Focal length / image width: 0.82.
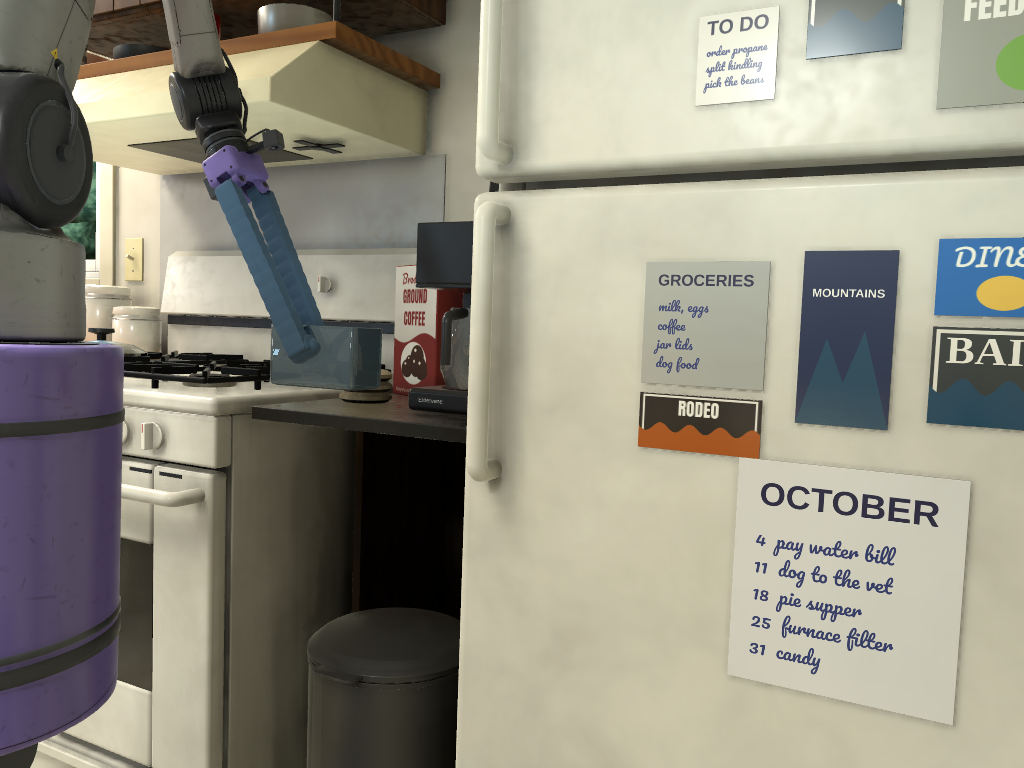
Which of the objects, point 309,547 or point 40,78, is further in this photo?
point 309,547

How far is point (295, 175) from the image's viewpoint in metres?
1.959

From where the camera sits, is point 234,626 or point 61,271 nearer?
point 61,271

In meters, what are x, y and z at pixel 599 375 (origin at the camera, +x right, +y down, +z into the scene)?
(0.097, -0.009, 0.938)

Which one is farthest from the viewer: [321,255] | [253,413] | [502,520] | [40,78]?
[321,255]

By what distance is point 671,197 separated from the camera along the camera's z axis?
2.924 feet

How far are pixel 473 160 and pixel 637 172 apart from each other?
866 mm

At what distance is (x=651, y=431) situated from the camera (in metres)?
0.910

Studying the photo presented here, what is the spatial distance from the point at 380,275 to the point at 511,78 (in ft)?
2.755

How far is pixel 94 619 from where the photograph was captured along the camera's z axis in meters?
0.772

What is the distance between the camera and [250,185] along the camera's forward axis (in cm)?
128.5

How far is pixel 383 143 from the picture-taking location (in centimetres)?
168.3

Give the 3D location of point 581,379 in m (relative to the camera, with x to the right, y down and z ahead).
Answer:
(0.078, -0.005, 0.949)

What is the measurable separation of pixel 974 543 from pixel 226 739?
1115 millimetres

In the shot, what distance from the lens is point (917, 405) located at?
78.9 cm

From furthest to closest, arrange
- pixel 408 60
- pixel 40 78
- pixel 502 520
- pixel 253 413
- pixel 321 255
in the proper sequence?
1. pixel 321 255
2. pixel 408 60
3. pixel 253 413
4. pixel 502 520
5. pixel 40 78

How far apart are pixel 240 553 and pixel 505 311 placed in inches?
25.13

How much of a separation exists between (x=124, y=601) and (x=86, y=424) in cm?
75.3

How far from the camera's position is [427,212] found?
5.877ft

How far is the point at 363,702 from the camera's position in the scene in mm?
1205

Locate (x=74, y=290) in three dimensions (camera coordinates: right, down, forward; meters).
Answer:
(-0.414, -0.088, 0.797)

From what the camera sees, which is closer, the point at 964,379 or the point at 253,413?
the point at 964,379

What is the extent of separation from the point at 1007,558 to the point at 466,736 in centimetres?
64.1
